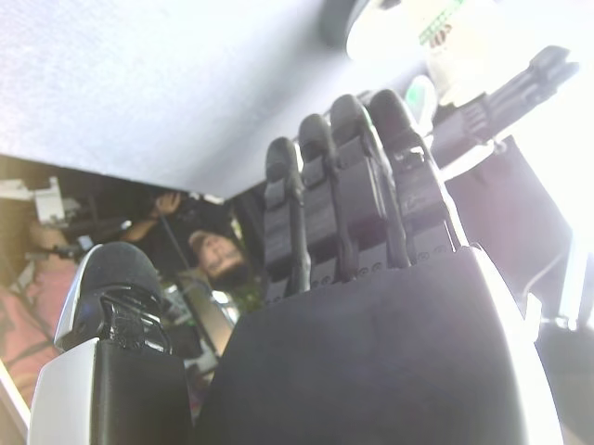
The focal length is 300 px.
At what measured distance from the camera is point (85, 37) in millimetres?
223

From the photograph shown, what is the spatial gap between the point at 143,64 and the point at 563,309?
2.293 ft

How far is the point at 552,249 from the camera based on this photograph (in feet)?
1.979

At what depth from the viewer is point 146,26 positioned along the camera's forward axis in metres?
0.240

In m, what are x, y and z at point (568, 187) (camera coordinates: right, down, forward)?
(0.464, -0.091, 0.560)

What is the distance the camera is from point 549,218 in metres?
0.602

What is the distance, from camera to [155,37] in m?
0.254

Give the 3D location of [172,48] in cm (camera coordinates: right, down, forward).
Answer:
(-13.2, -17.1, 27.5)

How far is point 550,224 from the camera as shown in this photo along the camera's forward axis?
60.3 cm

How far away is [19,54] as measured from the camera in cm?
20.9

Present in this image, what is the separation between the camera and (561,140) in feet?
1.764

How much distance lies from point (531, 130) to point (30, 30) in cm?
70.5

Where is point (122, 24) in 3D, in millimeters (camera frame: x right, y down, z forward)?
(-148, -161, 227)

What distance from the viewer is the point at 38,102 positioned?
10.07 inches
